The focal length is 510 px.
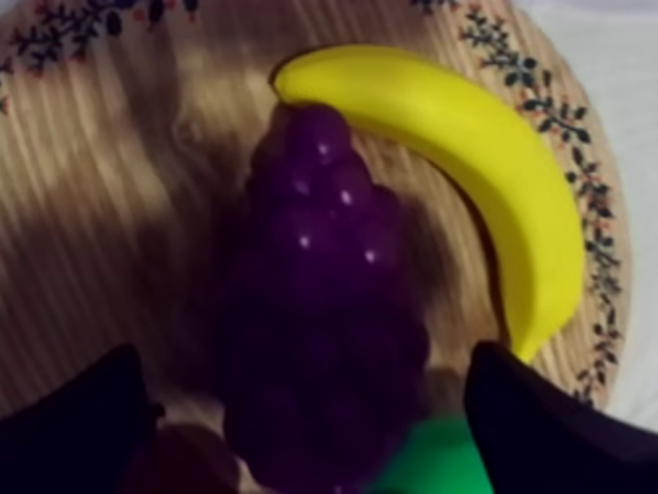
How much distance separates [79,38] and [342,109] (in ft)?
0.26

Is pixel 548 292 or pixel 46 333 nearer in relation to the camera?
pixel 46 333

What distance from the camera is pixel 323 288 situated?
114mm

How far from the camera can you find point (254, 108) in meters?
0.14

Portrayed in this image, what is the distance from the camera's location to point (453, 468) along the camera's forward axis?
143 mm

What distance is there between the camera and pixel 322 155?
119 mm

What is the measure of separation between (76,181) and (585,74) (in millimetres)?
198

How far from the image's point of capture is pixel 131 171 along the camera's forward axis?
0.14 meters

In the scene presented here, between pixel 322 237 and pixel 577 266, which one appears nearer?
pixel 322 237

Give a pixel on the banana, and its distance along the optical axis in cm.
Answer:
(476, 159), 13.9 cm

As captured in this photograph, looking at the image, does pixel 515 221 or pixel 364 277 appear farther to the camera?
pixel 515 221

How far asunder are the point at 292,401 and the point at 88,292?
71 millimetres

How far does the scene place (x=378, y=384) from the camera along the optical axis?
11.6 centimetres

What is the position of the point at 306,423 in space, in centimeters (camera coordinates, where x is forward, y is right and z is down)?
(11.1, -0.5, 4.0)

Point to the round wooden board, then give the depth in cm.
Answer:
(68, 197), 13.2 cm

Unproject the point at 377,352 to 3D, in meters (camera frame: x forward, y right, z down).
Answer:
(0.116, 0.011, 0.024)

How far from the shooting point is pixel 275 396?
0.11 m

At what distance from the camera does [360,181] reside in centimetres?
12.0

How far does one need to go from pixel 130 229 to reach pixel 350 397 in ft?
0.26
